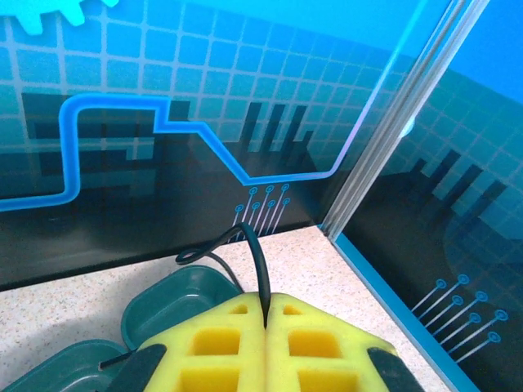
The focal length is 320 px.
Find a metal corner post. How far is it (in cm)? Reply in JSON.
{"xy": [392, 139], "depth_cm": 62.6}
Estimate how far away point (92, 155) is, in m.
0.39
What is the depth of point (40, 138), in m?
0.34
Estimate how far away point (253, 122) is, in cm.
47.6
